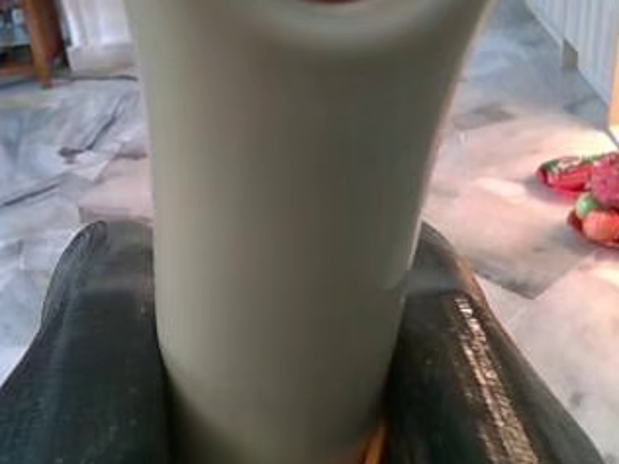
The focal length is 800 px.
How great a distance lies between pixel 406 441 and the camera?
2.60 inches

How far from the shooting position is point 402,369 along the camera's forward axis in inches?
2.76

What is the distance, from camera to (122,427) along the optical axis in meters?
0.060

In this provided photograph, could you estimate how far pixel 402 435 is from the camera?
6.6 centimetres

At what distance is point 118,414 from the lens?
61 millimetres

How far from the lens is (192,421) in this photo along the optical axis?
66 mm

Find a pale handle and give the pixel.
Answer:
(285,167)
